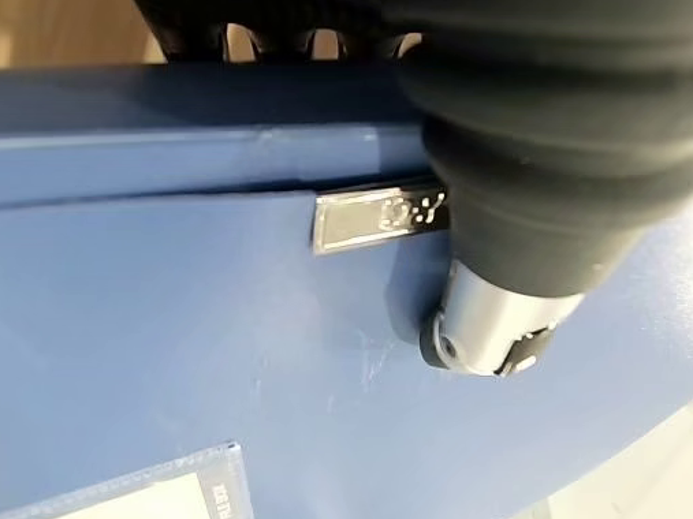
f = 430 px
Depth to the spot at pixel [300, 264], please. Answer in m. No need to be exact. 0.08 metres
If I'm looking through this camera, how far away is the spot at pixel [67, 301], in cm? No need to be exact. 7 centimetres
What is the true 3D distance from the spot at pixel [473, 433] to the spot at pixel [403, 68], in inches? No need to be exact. 5 inches
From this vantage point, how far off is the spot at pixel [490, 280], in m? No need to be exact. 0.08 metres
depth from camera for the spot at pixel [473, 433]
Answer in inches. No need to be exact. 6 inches
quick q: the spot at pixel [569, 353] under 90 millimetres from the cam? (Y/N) N
